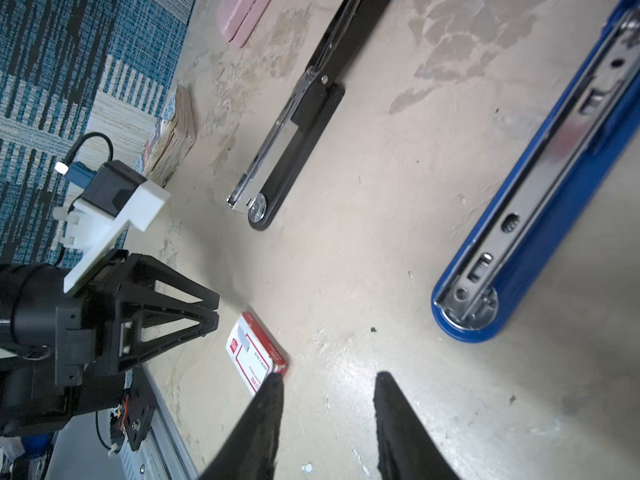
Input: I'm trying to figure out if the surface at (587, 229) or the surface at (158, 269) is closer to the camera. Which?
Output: The surface at (587, 229).
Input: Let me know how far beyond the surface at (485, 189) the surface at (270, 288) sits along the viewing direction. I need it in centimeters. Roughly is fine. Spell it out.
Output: Eleven centimetres.
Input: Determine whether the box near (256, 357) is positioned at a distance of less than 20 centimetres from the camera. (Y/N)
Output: N.
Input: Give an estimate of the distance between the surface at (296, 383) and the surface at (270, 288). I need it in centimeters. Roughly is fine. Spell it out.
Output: Eight centimetres.
